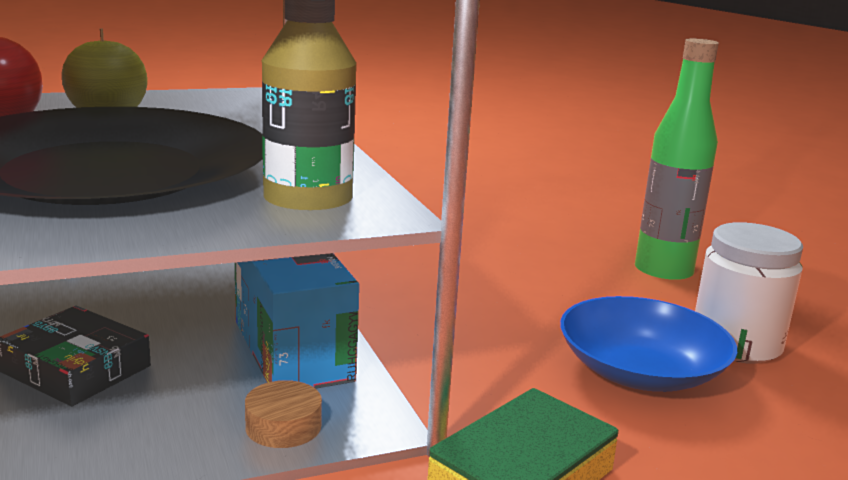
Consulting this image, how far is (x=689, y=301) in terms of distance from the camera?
2.757 ft

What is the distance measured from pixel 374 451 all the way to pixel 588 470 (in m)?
0.137

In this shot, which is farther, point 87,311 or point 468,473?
point 87,311

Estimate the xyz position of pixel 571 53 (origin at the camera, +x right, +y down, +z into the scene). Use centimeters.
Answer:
(35.9, -45.4, 215.7)

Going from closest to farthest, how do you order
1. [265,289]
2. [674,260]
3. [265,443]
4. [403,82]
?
[265,443], [265,289], [674,260], [403,82]

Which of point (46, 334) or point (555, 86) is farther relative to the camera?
point (555, 86)

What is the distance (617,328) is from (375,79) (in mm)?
1087

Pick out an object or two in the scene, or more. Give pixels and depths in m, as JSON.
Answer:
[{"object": "plate", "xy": [119, 153], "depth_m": 0.627}, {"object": "bottle", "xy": [680, 171], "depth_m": 0.847}]

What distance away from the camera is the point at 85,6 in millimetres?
2451

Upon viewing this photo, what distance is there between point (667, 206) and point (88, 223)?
1.827 ft

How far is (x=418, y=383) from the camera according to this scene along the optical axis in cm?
67.3

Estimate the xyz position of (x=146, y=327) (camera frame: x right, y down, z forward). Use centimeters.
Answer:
(-22.4, 7.1, 71.7)

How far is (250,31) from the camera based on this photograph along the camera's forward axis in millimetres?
2202

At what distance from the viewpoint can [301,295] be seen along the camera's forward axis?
61.1 cm

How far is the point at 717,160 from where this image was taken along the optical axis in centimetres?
131.6

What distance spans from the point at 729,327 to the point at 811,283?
0.230 metres

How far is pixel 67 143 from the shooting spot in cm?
64.1

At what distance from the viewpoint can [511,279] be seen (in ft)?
2.840
